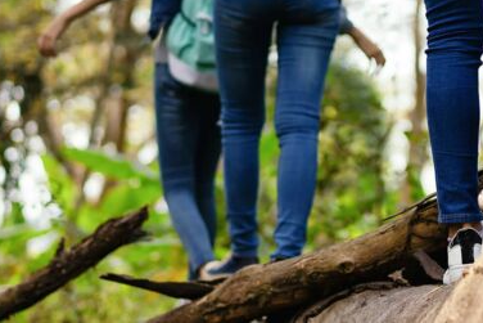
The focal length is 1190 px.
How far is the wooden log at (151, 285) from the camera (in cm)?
330.1
